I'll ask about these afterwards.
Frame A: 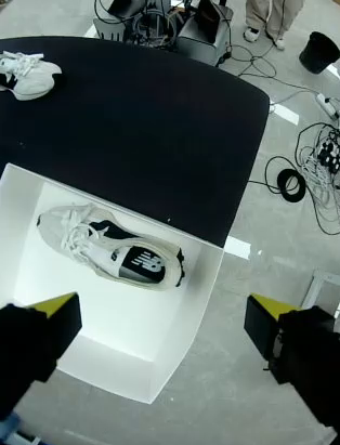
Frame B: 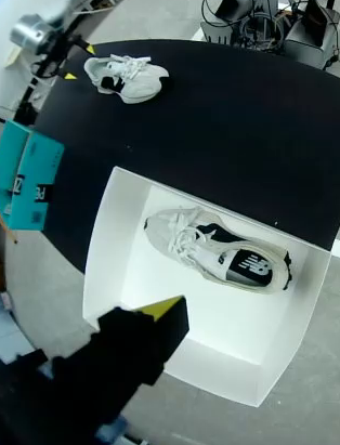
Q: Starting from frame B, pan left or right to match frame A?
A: right
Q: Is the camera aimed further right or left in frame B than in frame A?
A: left
